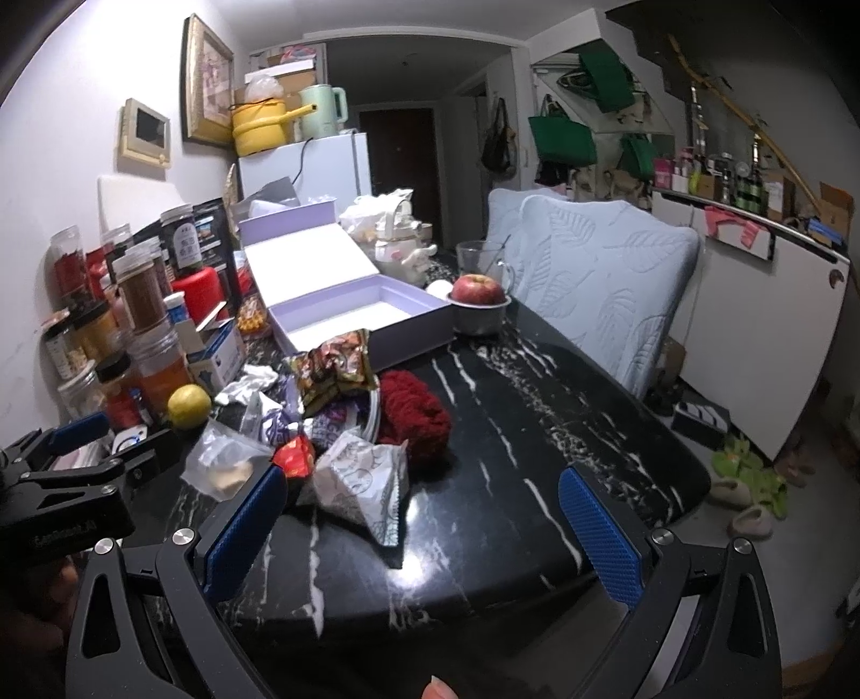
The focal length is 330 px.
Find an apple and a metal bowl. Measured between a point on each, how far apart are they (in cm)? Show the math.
Apple: pixel (476, 290), depth ≈ 44.0 cm
Metal bowl: pixel (476, 321), depth ≈ 45.4 cm
Gap across the image ≈ 4.2 cm
Depth gap = 45.4 - 44.0 = 1.4 cm
Distance = √(gap across the image² + depth gap²) = √(4.2² + 1.4²) = 4.4 cm
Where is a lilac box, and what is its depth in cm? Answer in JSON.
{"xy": [321, 287], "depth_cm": 56.0}
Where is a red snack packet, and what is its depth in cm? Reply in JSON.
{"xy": [294, 457], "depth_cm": 24.2}
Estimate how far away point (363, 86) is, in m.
2.33
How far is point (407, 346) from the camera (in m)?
0.44
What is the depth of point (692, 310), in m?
1.25
